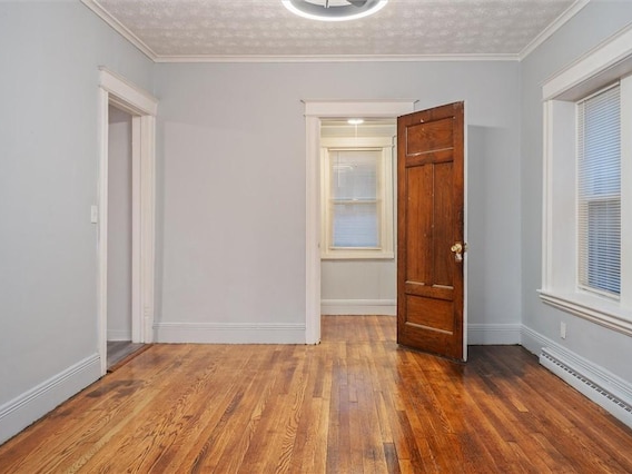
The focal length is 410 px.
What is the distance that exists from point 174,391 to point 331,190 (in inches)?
130

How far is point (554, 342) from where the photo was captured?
3272 millimetres

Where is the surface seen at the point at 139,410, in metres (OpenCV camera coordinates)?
(-1.09, 1.07, 2.57)

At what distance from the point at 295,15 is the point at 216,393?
9.30 feet

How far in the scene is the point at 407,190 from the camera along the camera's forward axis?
3.84 m

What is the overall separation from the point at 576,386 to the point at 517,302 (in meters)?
1.18

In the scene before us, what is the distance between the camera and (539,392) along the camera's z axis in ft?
9.15

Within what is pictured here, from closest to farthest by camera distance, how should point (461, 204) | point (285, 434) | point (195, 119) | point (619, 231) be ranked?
point (285, 434) < point (619, 231) < point (461, 204) < point (195, 119)

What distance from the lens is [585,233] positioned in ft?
10.3

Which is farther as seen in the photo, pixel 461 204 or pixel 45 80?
pixel 461 204

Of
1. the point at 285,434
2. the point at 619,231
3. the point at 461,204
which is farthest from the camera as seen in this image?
the point at 461,204

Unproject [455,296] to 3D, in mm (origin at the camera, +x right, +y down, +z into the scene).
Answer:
(1179, 502, 3460)

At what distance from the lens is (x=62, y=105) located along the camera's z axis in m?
2.71

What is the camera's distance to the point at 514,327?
3.92 metres

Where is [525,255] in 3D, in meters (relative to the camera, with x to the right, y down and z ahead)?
(1.96, 0.17, 3.81)

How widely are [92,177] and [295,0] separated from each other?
189cm

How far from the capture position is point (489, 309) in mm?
3950

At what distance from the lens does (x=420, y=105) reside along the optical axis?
13.0 ft

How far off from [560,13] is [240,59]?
8.90 feet

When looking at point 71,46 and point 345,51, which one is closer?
point 71,46

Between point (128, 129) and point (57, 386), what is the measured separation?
8.03 feet

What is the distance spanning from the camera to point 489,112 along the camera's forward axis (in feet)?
12.9

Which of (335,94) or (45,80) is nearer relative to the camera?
(45,80)
